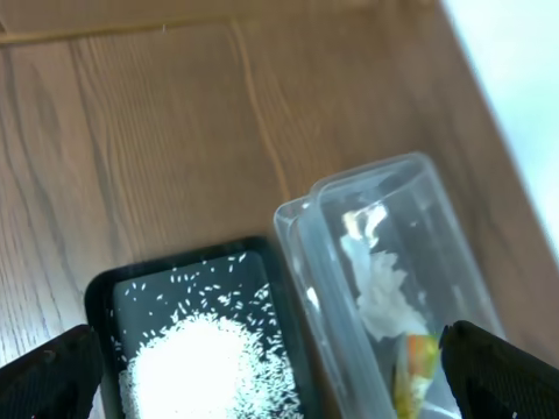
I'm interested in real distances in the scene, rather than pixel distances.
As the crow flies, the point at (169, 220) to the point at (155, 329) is 12 cm.
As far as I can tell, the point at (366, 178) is 39 cm from the camera.
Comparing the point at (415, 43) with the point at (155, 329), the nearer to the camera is the point at (155, 329).
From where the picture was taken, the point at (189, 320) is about 39 cm away.
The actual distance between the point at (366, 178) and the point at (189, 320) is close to 23 cm.
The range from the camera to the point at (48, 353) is 7 cm.
